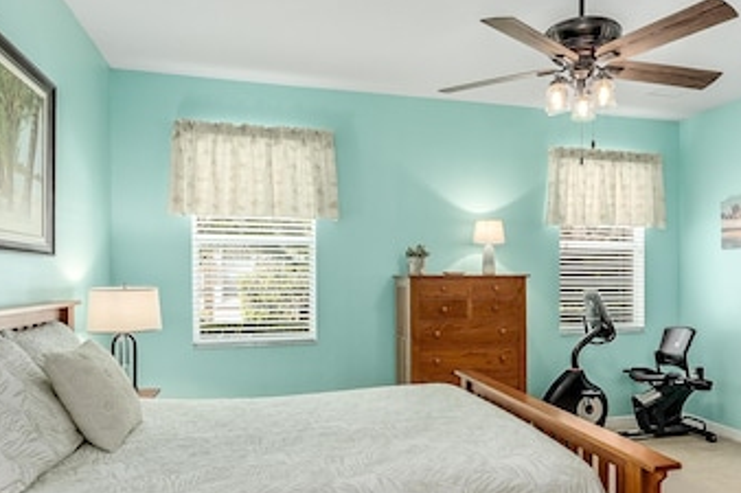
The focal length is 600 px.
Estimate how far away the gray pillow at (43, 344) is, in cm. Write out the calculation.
Endpoints: (6, 335), (81, 342)
True size ≈ 29.8 cm
Size in pixels = sqrt((81 - 6)^2 + (342 - 335)^2) = 75 px
Distance = focal length * true size / size in pixels = 600 * 29.8 / 75 = 238.4 cm
